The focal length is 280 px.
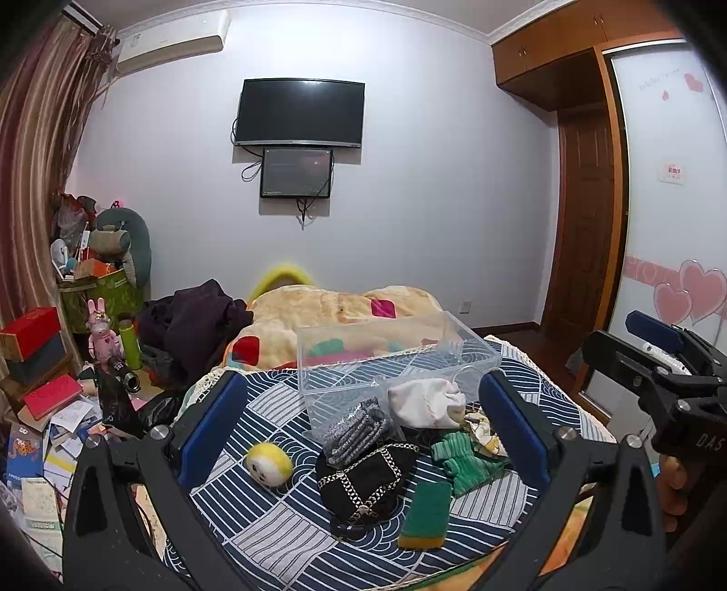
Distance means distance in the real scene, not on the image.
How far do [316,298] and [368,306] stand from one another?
0.18 meters

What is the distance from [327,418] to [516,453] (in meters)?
0.26

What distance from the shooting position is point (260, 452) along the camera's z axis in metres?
0.23

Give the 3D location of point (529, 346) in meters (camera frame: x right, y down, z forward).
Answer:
(1.351, 0.423, 1.967)

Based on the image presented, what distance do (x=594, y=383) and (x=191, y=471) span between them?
1686 mm

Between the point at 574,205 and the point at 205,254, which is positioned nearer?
the point at 205,254

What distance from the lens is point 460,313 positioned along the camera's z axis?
6.711ft

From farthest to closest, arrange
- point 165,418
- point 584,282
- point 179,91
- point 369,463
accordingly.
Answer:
point 584,282 > point 179,91 > point 165,418 > point 369,463

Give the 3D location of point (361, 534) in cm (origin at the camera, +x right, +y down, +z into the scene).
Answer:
(-0.2, 21.7, 18.3)

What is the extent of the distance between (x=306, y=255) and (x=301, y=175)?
482 millimetres

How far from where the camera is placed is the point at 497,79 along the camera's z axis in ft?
5.04

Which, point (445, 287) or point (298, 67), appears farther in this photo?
point (445, 287)

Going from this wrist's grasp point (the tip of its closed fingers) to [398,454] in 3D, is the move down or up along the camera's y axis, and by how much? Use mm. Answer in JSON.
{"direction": "down", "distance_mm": 120}

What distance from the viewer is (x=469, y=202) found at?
1798 mm

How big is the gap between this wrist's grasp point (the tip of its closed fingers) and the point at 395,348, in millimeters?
361

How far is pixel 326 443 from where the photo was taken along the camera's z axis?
9.74 inches

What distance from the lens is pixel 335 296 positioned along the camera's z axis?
37.68 inches

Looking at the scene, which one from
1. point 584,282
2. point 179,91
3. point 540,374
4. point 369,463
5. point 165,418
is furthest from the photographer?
point 584,282

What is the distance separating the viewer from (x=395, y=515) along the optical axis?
0.20 meters

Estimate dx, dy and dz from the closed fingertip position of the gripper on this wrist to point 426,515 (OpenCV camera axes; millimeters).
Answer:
(52, 150, 45)

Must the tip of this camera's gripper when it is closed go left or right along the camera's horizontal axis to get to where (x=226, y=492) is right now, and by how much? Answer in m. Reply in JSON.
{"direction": "left", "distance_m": 0.145}

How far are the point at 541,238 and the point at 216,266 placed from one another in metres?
2.52

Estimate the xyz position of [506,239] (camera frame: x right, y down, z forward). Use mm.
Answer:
(1114, -430, 1958)

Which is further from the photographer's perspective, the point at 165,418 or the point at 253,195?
the point at 253,195

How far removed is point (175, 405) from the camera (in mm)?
556

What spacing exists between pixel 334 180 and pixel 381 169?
305 millimetres

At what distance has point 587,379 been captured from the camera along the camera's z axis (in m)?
1.10
